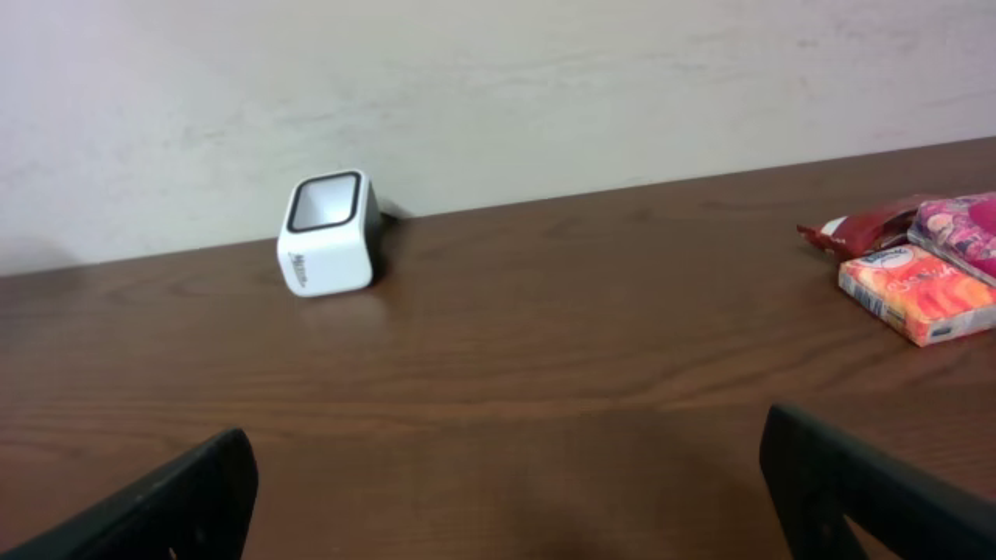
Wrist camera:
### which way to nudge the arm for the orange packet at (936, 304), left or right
right

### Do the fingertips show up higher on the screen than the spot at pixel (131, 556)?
yep

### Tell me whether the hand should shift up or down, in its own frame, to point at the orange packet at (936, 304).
down

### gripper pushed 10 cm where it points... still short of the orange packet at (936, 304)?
yep

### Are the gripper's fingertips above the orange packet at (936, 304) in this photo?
nope

